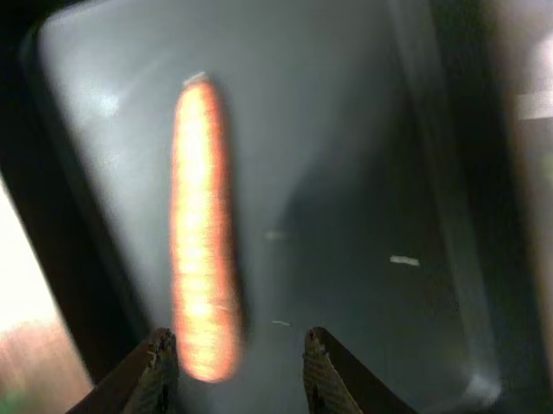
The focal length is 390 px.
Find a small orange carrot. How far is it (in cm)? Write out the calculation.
Position in the image: (205, 294)
Endpoints: (194, 77), (210, 381)
Span in the image = sqrt((210 - 194)^2 + (381 - 77)^2) = 304 px
True span ≈ 13.3 cm
Depth = focal length * true span / span in the image = 390 * 13.3 / 304 = 17.1 cm
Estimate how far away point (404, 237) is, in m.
0.19
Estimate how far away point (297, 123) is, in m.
0.17
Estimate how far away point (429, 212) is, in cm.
18.3
